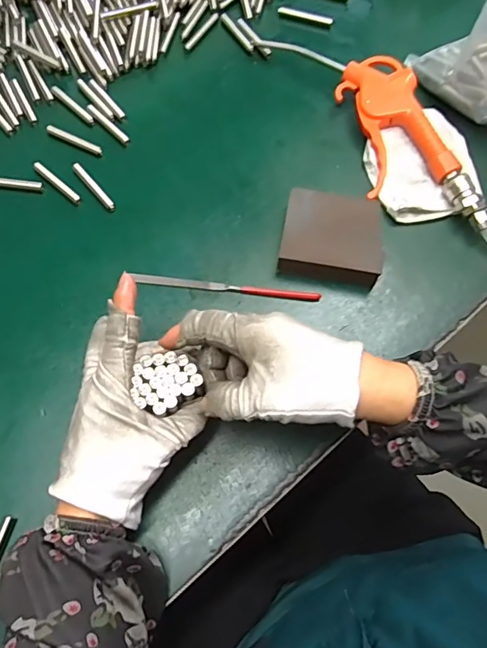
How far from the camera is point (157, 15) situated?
19.78 inches

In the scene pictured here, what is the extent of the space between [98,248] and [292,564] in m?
0.38

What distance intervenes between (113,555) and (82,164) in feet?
1.07

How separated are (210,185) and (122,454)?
255mm

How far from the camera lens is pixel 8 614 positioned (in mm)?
259

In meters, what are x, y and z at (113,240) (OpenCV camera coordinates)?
(-0.113, -0.072, 0.419)

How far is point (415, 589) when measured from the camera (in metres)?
0.27

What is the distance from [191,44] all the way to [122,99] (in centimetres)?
9.9

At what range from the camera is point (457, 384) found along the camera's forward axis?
28.2cm

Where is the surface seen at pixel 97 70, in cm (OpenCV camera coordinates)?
(-14.4, -25.1, 47.5)

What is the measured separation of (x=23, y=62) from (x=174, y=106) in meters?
0.16

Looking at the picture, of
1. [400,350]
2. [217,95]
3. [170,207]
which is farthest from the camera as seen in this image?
[217,95]

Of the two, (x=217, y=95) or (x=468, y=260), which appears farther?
(x=217, y=95)

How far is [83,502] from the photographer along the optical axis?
0.28 metres

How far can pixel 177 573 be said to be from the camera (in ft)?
1.06

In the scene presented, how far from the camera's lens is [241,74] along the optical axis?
1.607 ft

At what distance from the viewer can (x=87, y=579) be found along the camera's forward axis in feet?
0.89

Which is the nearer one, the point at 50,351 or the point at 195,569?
the point at 195,569

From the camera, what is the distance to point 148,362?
316mm

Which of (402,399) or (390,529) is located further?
(390,529)

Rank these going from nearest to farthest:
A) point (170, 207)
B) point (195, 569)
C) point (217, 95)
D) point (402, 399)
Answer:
point (402, 399) < point (195, 569) < point (170, 207) < point (217, 95)

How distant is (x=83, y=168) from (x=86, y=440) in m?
0.26

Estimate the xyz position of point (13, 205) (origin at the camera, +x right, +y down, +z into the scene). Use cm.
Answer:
(-20.3, -10.5, 42.6)
